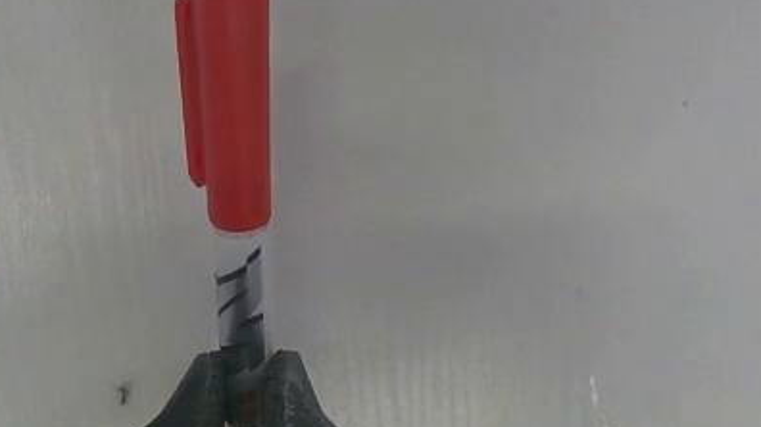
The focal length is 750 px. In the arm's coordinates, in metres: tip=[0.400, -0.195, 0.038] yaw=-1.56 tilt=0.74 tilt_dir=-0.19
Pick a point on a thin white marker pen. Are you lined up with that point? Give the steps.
Thin white marker pen: pixel (239, 299)
Where the gripper would land if lowered vertically: (237, 344)
Offset right in the picture ≈ -0.005 m
Offset up in the picture ≈ 0.017 m
Picture right, in the arm's axes = (cos(yaw), sin(yaw)) = (cos(-1.56), sin(-1.56)) = (0.011, -1.000)
Picture up, in the arm's axes = (-sin(yaw), cos(yaw)) = (1.000, 0.011)
Move = offset right × picture right + offset up × picture up = -0.005 × (0.011, -1.000) + 0.017 × (1.000, 0.011) = (0.017, 0.005) m
New position = tip + move = (0.400, -0.195) + (0.017, 0.005) = (0.417, -0.190) m
Length of the move = √(0.017² + 0.005²) = 0.018 m
Lined up (within 0.02 m)? 0.018 < 0.02, so yes
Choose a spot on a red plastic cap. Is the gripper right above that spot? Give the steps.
Red plastic cap: pixel (227, 93)
Where the gripper would land if lowered vertically: (237, 344)
Offset right in the picture ≈ -0.007 m
Offset up in the picture ≈ 0.051 m
Picture right, in the arm's axes = (cos(yaw), sin(yaw)) = (cos(-1.56), sin(-1.56)) = (0.011, -1.000)
Picture up, in the arm's axes = (-sin(yaw), cos(yaw)) = (1.000, 0.011)
Move = offset right × picture right + offset up × picture up = -0.007 × (0.011, -1.000) + 0.051 × (1.000, 0.011) = (0.051, 0.008) m
New position = tip + move = (0.400, -0.195) + (0.051, 0.008) = (0.451, -0.187) m
Length of the move = √(0.051² + 0.008²) = 0.052 m
Lined up (within 0.02 m)? 0.052 ≥ 0.02, so no
